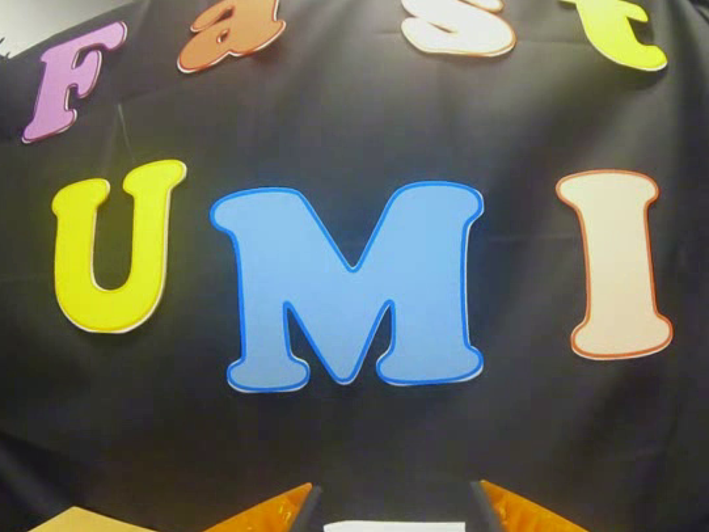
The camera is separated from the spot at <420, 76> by 54 centimetres.
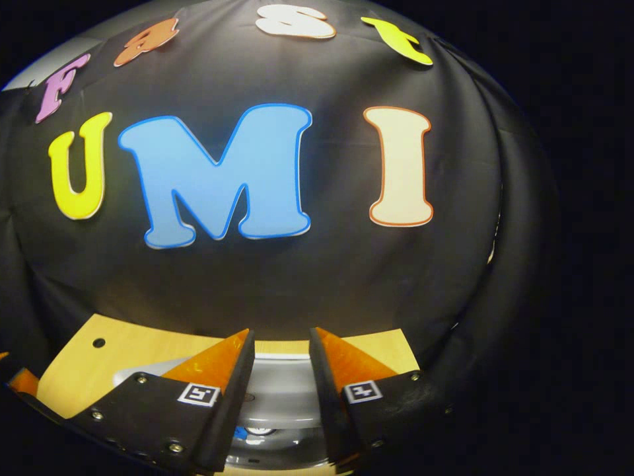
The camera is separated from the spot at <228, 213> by 35 centimetres.
